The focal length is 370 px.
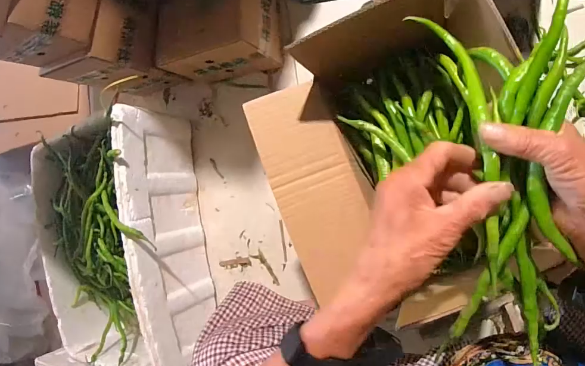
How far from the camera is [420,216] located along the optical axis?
0.235 meters

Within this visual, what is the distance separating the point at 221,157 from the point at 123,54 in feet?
1.107

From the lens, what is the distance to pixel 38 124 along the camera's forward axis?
31.16 inches

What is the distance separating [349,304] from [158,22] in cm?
68.6

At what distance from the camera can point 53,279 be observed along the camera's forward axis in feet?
2.858

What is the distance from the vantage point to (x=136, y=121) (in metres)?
0.698

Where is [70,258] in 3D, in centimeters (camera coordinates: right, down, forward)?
(-57.4, 18.1, 79.1)

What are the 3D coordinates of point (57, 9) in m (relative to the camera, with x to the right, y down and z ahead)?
(-0.407, -0.281, 0.466)

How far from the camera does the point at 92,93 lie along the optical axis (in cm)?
106.9

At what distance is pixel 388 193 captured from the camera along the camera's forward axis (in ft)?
0.799

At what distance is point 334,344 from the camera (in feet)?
0.790

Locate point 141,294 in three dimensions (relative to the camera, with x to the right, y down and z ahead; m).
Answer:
(-0.302, 0.210, 0.649)

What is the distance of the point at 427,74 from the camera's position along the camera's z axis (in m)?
0.427

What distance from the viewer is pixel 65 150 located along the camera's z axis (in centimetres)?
73.2
